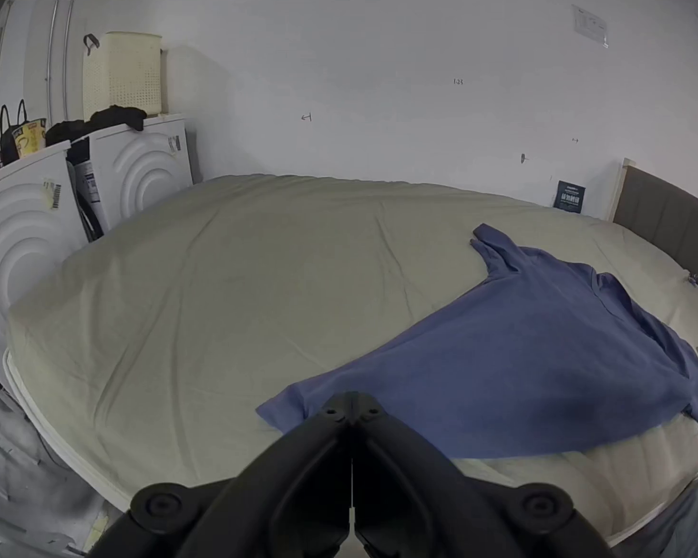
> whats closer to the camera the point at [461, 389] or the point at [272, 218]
The point at [461, 389].
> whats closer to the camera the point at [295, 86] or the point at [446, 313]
The point at [446, 313].
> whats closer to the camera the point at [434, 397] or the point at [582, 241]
The point at [434, 397].
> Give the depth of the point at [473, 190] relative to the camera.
110.9 centimetres.
